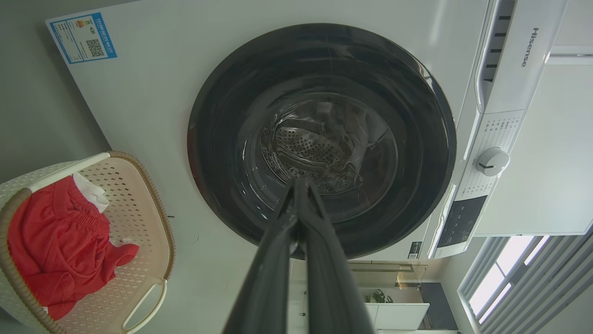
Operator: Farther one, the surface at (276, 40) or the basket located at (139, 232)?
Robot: the basket located at (139, 232)
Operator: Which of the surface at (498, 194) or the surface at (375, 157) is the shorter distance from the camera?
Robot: the surface at (375, 157)
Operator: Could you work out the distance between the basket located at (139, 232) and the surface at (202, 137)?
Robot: 25.6 cm
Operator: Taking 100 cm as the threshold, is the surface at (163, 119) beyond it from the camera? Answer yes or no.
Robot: no
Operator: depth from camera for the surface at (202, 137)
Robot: 40.3 cm
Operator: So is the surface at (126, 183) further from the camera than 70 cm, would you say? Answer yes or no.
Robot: no
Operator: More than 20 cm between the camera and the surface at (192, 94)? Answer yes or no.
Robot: yes
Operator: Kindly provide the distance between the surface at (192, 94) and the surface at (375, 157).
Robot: 35.5 cm
